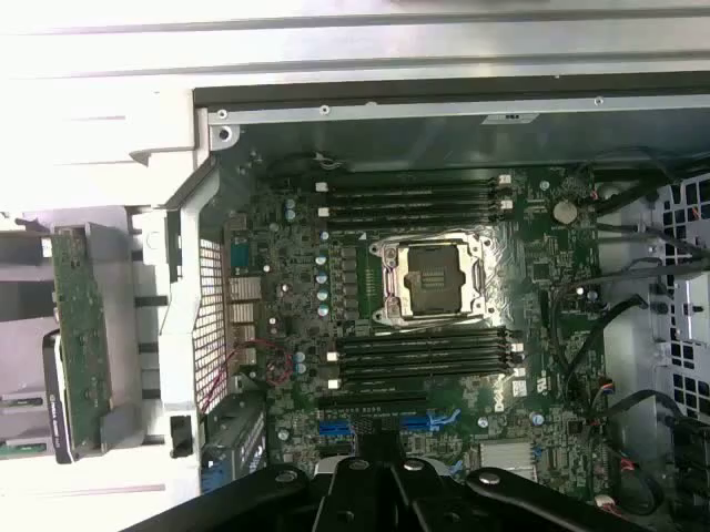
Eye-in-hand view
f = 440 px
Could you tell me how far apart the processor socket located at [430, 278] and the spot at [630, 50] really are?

about 28 centimetres

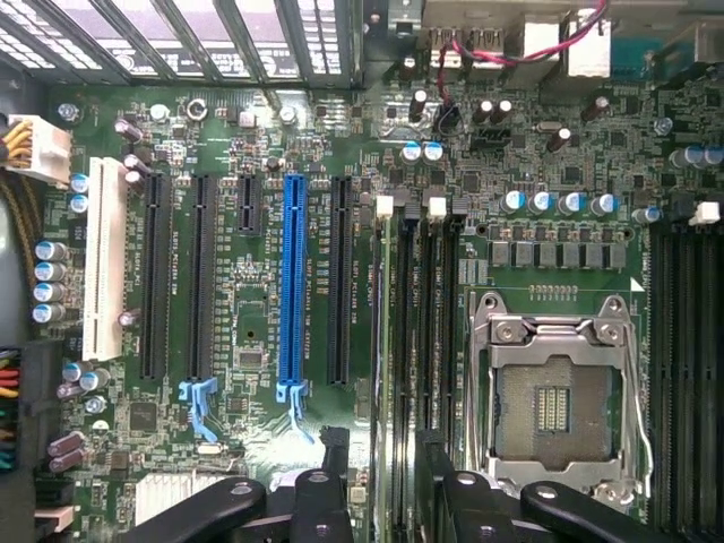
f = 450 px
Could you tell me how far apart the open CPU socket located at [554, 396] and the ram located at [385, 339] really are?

about 8 centimetres

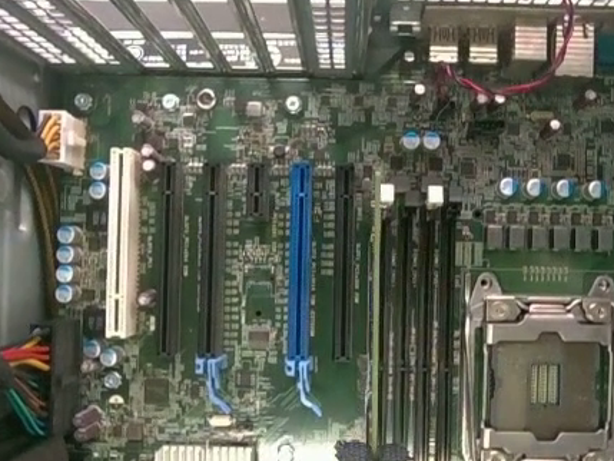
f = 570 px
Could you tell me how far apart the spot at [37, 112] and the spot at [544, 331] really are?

about 26 centimetres

